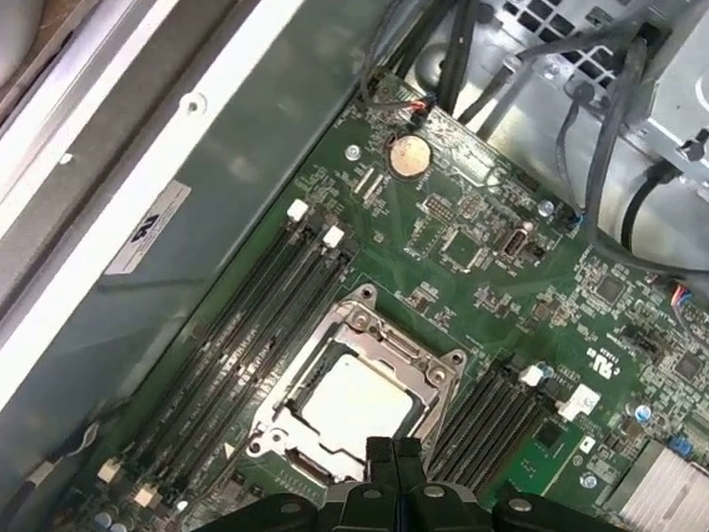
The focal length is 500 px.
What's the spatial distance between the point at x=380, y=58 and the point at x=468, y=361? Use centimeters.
15.7 cm
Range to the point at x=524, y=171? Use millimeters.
261 mm
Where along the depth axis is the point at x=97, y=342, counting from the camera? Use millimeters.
159 mm
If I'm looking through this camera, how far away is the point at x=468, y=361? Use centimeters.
24.7 cm
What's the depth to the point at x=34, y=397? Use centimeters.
14.2 cm
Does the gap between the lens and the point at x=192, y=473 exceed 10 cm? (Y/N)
Y
